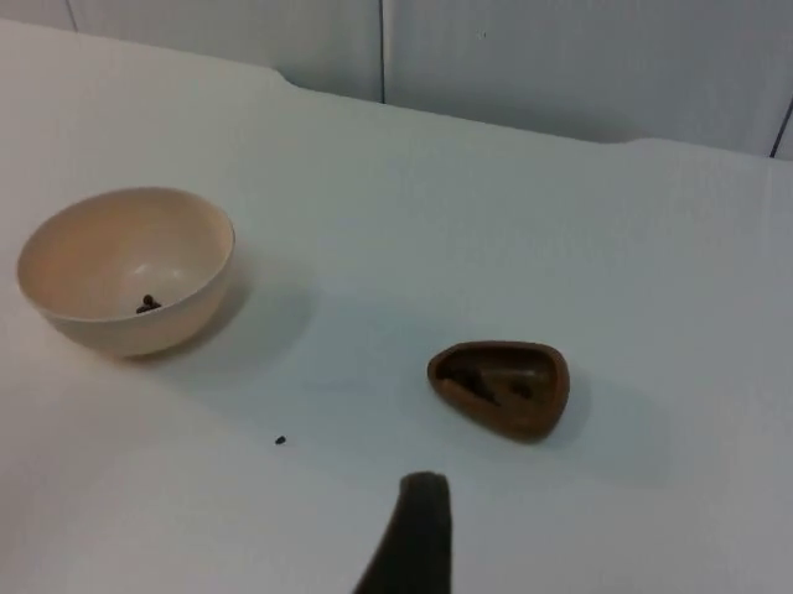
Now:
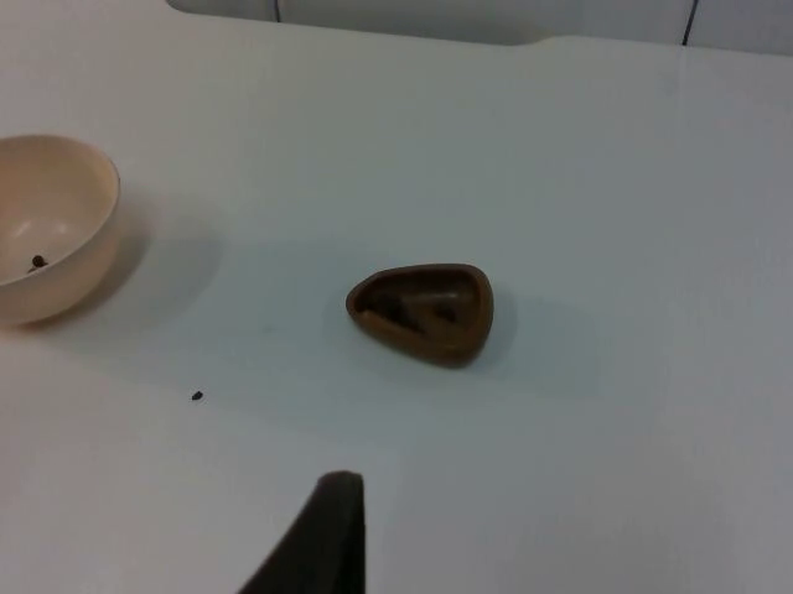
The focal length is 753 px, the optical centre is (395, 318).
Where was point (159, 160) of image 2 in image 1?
[265, 219]
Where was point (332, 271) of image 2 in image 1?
[415, 338]
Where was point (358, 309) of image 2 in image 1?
[439, 377]
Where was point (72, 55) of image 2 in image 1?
[195, 116]
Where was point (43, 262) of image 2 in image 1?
[154, 302]
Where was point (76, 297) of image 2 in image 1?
[182, 337]
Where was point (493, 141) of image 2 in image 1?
[578, 231]
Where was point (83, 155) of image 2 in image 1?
[204, 209]
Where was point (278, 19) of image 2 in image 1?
[382, 98]
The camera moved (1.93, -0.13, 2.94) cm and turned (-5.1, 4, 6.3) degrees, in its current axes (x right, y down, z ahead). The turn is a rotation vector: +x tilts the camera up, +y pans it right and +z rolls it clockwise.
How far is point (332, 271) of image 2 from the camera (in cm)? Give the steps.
Same point in image 1: (415, 338)
Lens distortion: small
With the camera's turn undone = (415, 338) rotated by (5.1, -4, -6.3) degrees = (361, 272)
Parallax in x = 361 - 332 = 29 px
Pixels from centre = 361 - 395 = -34 px
Depth = (focal length * move right - pixels from centre * move ahead) / parallax = (753 * 1.93 - (-34) * 2.94) / 29 = (1453.29 - (-99.96)) / 29 = 1553.25 / 29 = 53.6 cm
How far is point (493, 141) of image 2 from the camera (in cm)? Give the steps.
Same point in image 1: (578, 231)
Lens distortion: small
With the camera's turn undone = (578, 231) rotated by (5.1, -4, -6.3) degrees = (511, 147)
Parallax in x = 511 - 493 = 18 px
Pixels from centre = 511 - 395 = 116 px
Depth = (focal length * move right - pixels from centre * move ahead) / parallax = (753 * 1.93 - 116 * 2.94) / 18 = (1453.29 - 341.04) / 18 = 1112.25 / 18 = 61.8 cm
